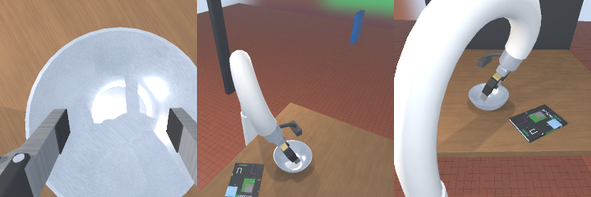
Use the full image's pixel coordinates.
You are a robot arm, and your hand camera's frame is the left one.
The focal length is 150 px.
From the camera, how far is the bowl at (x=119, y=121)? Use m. 0.173
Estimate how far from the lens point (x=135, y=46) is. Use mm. 140
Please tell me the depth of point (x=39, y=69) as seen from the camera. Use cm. 19.1
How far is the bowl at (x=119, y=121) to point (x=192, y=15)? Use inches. 6.6
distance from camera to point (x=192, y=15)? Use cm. 17.0
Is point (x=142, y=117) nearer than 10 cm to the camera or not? No
